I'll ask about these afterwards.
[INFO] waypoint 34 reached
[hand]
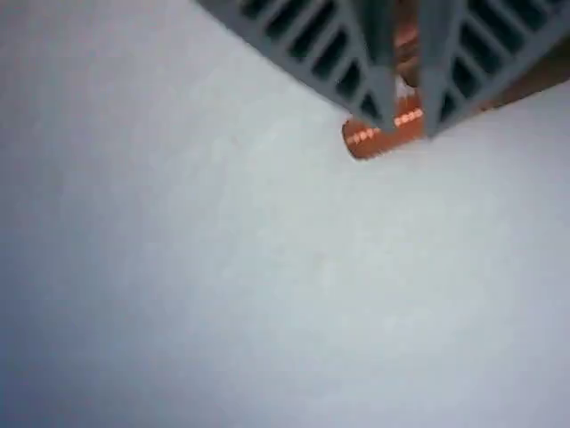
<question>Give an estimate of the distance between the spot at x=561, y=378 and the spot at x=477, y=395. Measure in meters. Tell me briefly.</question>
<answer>Around 0.033 metres, point to point.</answer>
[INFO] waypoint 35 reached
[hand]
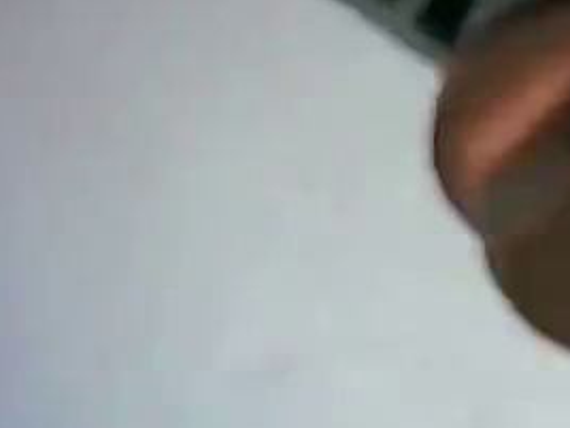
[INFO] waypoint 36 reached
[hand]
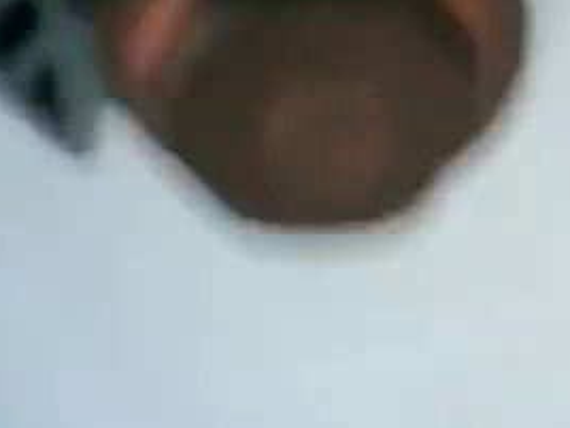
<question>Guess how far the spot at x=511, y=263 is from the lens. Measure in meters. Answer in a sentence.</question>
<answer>I'd say 0.245 metres.</answer>
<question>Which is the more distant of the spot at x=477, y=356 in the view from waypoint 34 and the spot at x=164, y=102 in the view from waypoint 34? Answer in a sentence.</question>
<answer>The spot at x=164, y=102 in the view from waypoint 34 is further.</answer>
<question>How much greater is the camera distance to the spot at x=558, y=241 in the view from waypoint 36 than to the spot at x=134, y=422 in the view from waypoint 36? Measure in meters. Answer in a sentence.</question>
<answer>That's about 0.035 metres.</answer>
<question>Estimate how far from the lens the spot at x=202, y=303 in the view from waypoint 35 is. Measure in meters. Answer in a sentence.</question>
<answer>It's roughly 0.208 metres from the lens.</answer>
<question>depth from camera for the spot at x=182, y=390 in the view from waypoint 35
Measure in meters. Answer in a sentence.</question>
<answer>It's roughly 0.211 metres from the lens.</answer>
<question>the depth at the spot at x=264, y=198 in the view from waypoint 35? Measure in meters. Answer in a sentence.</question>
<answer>It's roughly 0.205 metres from the lens.</answer>
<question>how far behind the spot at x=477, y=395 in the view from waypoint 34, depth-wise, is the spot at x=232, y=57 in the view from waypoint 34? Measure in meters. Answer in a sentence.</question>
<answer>It's 0.073 metres farther away.</answer>
